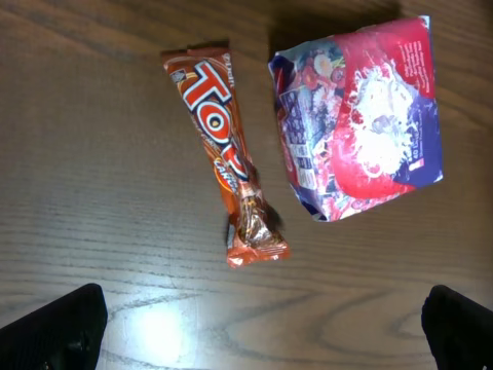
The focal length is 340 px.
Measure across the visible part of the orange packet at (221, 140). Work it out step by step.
Physical size ~ 16.9 cm
Edge pixels: (194, 50), (257, 260)
Apparent size = sqrt((257 - 194)**2 + (260 - 50)**2) = 219 px
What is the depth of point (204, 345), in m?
0.30
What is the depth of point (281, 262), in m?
0.31
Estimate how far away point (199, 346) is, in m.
0.30
